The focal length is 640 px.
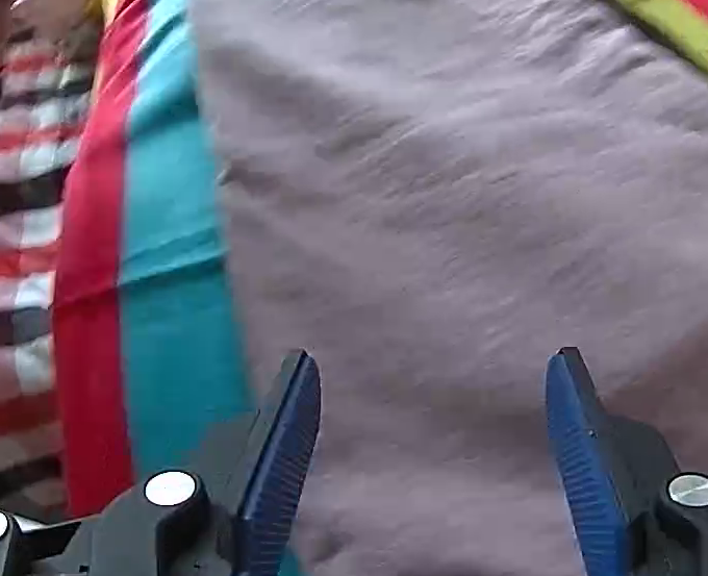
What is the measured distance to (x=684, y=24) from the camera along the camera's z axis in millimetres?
301

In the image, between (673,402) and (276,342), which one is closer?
(673,402)

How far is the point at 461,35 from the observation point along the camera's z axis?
0.287 meters

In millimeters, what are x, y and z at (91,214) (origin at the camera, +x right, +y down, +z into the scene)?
(-119, -30, 270)

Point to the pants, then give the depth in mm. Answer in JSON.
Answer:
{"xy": [535, 200], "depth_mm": 219}

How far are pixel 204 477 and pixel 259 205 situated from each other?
0.160 meters

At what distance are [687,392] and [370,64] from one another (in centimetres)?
19.5

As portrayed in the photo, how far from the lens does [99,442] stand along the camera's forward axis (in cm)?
19.8

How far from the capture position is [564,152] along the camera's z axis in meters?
0.229

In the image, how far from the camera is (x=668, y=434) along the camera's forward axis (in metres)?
0.164

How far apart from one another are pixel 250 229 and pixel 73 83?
0.567 meters

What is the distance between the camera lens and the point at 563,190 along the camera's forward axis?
0.719ft

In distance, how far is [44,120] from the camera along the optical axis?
0.629m

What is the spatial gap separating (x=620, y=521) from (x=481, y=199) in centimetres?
16.3

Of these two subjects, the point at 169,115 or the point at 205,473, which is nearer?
the point at 205,473

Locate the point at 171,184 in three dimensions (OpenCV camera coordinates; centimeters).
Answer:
(-8.1, -4.4, 27.3)

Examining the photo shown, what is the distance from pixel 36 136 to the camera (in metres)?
0.610

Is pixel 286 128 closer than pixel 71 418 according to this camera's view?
No
